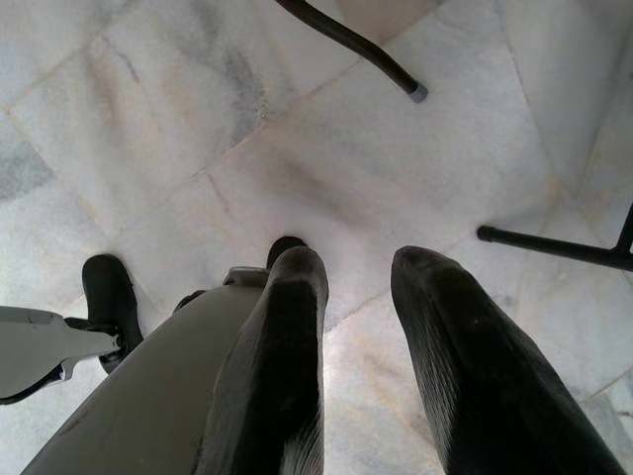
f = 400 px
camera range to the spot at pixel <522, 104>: 64 centimetres.
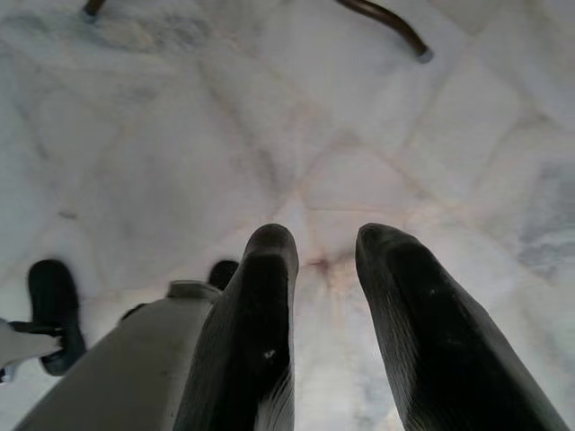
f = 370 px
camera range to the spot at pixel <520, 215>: 68 centimetres.
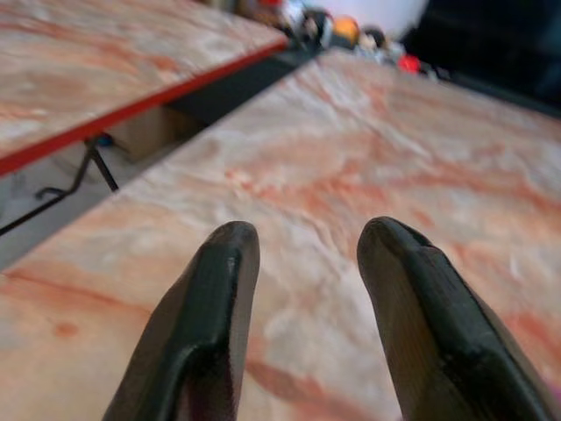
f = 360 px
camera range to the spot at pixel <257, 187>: 35 centimetres.
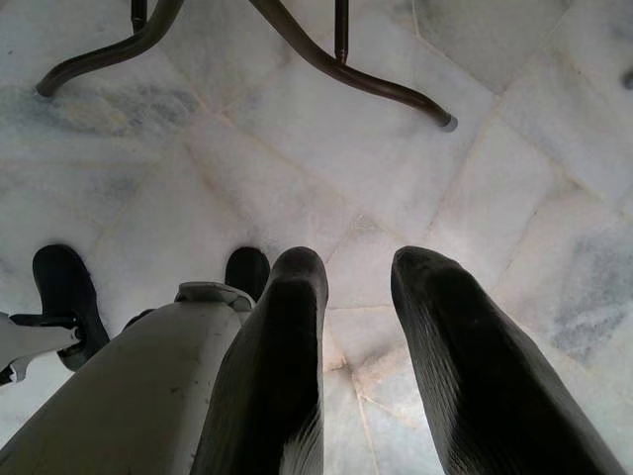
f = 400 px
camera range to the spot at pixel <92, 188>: 62 centimetres.
